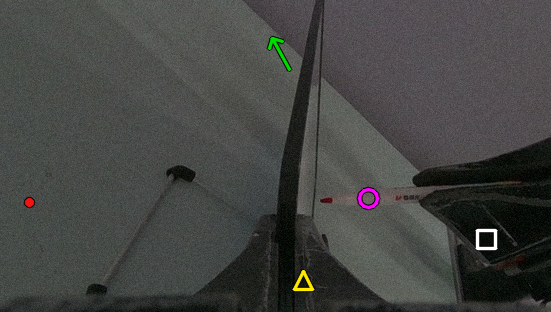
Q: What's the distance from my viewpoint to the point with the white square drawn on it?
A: 253 mm.
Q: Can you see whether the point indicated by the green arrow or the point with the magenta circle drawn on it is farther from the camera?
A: The point indicated by the green arrow.
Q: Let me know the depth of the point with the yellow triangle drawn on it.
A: 86 mm.
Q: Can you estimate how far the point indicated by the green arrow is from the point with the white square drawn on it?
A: 580 mm.
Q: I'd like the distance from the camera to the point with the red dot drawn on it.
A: 260 mm.
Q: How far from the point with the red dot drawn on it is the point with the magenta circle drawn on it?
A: 211 mm.
